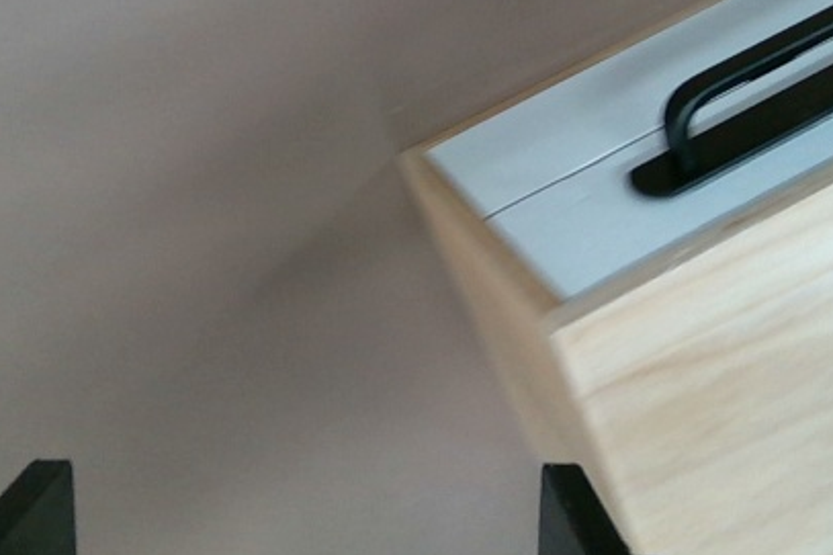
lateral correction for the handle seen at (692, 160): Right.
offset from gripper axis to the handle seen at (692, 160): 14.5 centimetres right / 5.6 centimetres up.
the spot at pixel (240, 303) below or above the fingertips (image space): Above.
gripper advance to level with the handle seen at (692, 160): 16.3 centimetres.
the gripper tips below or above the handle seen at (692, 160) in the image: Below.
